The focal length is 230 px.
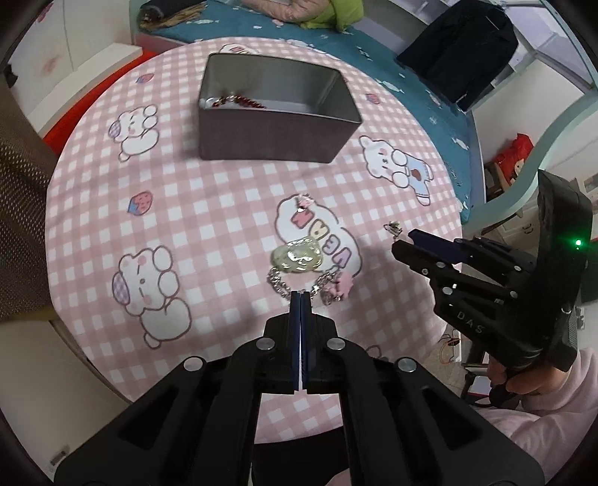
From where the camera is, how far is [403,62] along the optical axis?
3.375 ft

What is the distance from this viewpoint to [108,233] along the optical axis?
0.149 meters

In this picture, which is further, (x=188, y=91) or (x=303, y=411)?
(x=188, y=91)

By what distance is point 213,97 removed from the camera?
214mm

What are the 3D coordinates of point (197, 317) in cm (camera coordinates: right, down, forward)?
(-7.9, 6.0, 15.9)

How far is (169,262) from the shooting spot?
0.163m

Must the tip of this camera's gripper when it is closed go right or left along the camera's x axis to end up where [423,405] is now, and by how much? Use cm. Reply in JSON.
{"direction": "right", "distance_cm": 3.1}

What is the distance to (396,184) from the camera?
26.6 centimetres

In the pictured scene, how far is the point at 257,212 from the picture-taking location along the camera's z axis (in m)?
0.199

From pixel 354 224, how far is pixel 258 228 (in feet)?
0.315

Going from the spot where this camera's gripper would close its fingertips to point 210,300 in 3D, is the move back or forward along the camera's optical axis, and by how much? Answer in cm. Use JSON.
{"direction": "forward", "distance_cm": 3.6}

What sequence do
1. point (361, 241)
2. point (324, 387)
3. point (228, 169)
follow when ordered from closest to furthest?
point (324, 387), point (228, 169), point (361, 241)

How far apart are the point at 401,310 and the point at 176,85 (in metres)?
0.376

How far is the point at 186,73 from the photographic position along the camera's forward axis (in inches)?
8.62

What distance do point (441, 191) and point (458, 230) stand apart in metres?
0.065

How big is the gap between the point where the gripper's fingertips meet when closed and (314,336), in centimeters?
5.2

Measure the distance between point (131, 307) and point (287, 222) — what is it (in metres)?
0.155

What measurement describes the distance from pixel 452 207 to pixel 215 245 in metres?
0.335

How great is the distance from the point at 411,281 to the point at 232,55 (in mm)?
307

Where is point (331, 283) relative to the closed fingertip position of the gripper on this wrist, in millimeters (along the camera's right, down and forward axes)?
(29, 4, 72)

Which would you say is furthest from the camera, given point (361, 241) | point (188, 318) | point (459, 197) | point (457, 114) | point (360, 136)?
point (457, 114)

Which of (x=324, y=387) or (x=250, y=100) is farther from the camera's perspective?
(x=250, y=100)

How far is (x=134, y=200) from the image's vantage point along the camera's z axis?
16.4 cm

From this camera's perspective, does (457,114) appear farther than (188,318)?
Yes

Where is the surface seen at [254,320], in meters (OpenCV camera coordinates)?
(-0.036, 0.064, 0.173)

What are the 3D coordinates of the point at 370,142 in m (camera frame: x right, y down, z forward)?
(0.095, -0.130, 0.275)

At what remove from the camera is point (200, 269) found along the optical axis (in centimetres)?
17.0
